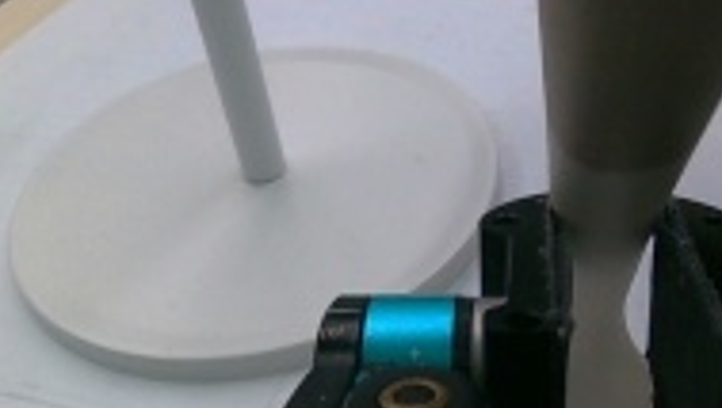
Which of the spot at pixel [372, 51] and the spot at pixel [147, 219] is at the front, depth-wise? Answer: The spot at pixel [147, 219]
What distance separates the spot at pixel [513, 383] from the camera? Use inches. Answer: 2.9 inches
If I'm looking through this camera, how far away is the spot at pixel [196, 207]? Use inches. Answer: 14.5 inches
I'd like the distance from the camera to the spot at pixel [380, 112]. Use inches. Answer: 15.9 inches
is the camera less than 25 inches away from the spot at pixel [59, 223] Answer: Yes
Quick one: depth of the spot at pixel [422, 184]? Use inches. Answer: 14.2 inches
